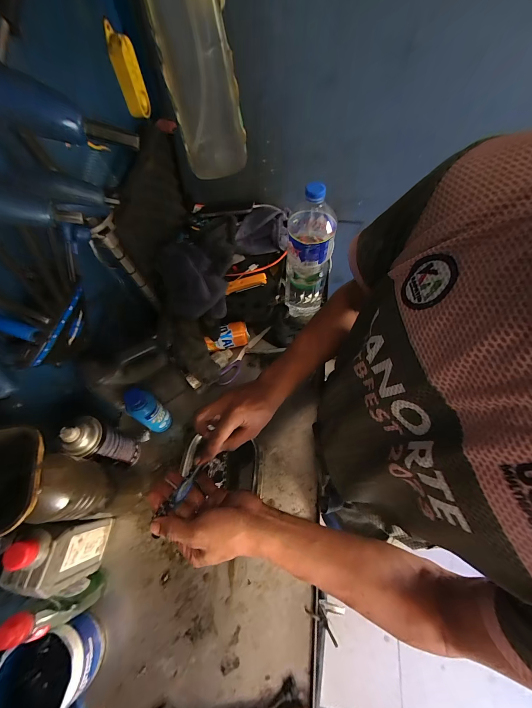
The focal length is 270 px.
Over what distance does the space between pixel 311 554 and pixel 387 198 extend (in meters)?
0.872

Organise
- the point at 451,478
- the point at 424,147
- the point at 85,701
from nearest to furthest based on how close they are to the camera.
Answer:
the point at 451,478
the point at 85,701
the point at 424,147

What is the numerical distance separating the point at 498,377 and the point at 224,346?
50.3 cm

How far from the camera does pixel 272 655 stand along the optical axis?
421mm

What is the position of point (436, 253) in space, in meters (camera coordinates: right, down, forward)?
(0.141, -0.083, 0.226)

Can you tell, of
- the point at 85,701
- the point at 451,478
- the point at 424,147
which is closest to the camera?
the point at 451,478

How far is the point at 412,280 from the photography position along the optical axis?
24.6 centimetres

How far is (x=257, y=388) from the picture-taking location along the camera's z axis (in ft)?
1.416

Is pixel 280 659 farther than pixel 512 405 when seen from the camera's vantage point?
Yes

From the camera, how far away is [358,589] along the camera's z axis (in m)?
0.301

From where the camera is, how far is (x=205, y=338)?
60.2 centimetres

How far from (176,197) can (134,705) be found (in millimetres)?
966

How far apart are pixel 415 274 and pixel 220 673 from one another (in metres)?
0.613

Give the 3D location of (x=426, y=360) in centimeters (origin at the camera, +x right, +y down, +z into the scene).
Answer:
(13.2, 0.6, 22.5)

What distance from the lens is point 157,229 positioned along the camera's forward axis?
0.646 metres

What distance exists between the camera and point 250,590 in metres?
0.451

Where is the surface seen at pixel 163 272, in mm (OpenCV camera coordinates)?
(-203, -161, 542)

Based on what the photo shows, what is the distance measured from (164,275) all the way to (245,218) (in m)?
0.305

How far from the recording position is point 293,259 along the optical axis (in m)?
0.531

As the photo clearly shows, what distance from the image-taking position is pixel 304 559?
310 millimetres

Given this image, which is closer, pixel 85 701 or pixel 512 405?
pixel 512 405

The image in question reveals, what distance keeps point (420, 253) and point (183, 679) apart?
2.145 feet

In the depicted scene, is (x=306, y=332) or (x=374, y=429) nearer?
(x=374, y=429)
